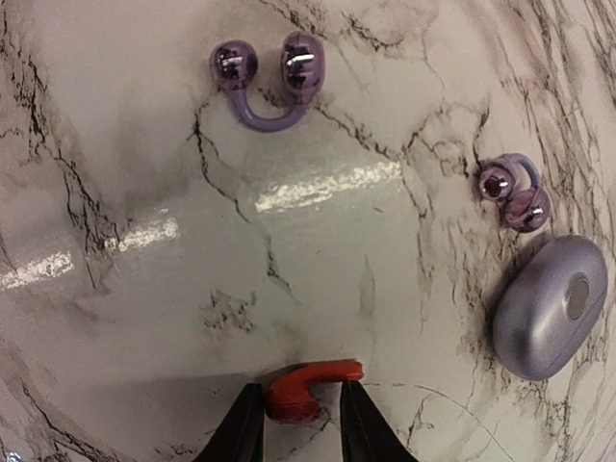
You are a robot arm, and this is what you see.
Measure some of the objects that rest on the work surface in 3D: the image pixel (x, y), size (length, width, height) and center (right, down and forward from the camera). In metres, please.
- purple clip-on earbud: [234, 64]; [0.027, 0.023, 0.016]; [-0.011, -0.037, 0.078] m

